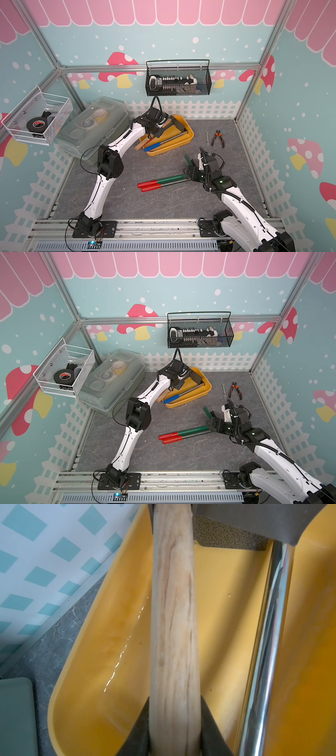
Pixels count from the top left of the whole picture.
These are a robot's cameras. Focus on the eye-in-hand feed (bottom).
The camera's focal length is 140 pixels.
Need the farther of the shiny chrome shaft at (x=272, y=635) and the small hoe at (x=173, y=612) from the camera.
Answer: shiny chrome shaft
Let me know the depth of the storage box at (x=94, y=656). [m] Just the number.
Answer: 0.181
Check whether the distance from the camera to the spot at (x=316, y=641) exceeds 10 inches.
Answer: No
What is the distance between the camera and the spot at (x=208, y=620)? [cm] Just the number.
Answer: 18.9
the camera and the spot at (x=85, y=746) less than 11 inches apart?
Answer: Yes
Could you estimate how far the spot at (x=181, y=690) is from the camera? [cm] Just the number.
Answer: 6.2
